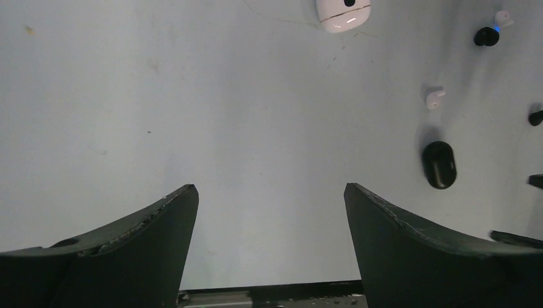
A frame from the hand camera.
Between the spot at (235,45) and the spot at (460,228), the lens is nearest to the spot at (235,45).
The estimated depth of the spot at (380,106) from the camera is 12.7 inches.
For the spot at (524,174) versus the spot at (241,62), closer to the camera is the spot at (241,62).
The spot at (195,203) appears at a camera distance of 5.8 inches.
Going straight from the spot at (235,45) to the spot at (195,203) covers 6.8 inches.
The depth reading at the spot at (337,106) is 12.1 inches.
